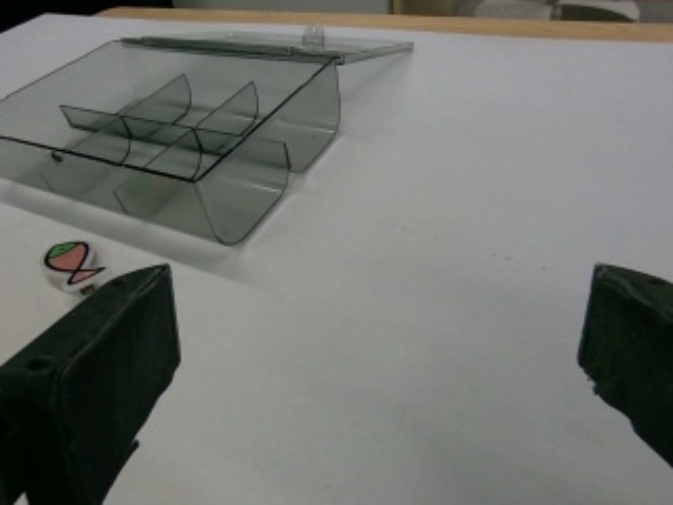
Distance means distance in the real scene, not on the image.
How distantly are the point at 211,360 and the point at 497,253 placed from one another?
0.408 ft

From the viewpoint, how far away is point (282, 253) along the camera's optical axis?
0.211 m

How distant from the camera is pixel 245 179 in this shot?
0.209 meters

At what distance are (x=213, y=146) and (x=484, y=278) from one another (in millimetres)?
164

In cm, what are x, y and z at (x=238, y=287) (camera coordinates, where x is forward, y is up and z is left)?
(19.9, -1.5, 4.2)

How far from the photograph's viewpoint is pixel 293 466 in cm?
14.1

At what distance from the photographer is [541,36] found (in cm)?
38.1

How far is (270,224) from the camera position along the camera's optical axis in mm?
227

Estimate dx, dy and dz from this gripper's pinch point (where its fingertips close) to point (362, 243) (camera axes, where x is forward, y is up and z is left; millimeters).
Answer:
(97, 11, -3)

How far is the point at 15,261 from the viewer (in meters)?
0.231

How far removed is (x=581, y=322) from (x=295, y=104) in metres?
0.160

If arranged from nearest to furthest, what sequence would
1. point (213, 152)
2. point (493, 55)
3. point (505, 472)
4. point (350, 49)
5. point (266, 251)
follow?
point (505, 472)
point (266, 251)
point (213, 152)
point (493, 55)
point (350, 49)

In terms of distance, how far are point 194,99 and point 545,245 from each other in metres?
0.252

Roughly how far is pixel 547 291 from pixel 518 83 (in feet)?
0.594

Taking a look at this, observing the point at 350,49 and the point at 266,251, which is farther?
the point at 350,49

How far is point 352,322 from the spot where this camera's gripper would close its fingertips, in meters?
0.068

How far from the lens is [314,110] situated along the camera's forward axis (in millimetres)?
246

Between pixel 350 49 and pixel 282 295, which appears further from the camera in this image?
pixel 350 49

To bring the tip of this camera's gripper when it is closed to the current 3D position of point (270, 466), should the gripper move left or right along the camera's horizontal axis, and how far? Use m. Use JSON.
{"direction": "left", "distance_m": 0.030}

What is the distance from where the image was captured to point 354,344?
0.559 feet

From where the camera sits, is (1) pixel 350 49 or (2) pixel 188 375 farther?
(1) pixel 350 49

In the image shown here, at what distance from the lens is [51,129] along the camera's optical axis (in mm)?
300

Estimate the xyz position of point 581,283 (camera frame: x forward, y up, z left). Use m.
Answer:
(0.177, -0.012, -0.095)

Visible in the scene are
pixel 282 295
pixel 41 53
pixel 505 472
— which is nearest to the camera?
pixel 505 472

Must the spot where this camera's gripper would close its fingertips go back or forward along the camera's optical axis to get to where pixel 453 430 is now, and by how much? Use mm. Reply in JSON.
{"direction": "forward", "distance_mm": 31}

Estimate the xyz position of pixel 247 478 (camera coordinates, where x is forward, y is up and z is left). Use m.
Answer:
(0.141, -0.070, 0.028)

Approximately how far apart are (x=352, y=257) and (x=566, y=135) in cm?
14.5
